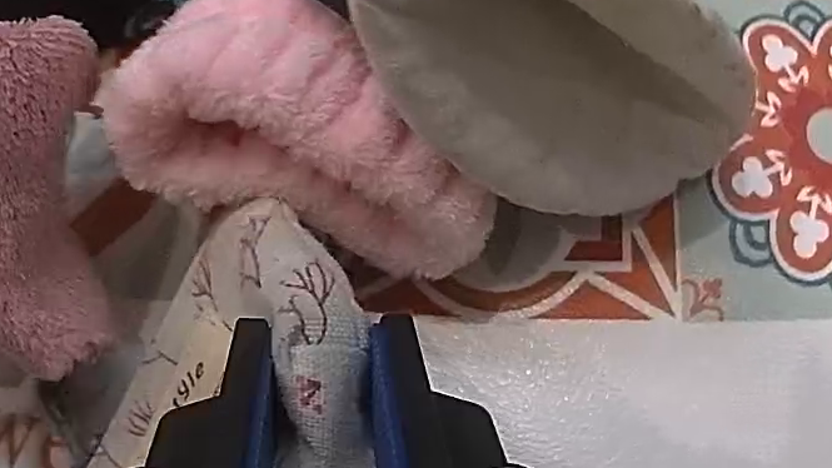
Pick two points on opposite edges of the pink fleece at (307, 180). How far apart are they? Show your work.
Real size ≈ 7.3 cm
Opposite edges: (165, 24), (393, 275)
Size in the image = √((393 - 165)² + (275 - 24)²) = 339 px
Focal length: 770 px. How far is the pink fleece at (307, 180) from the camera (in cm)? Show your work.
Depth = focal length · real size / size in the image = 770 · 7.3 / 339 = 16.6 cm
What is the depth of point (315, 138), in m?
0.152
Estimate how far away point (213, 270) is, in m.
0.146
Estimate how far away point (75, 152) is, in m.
0.237
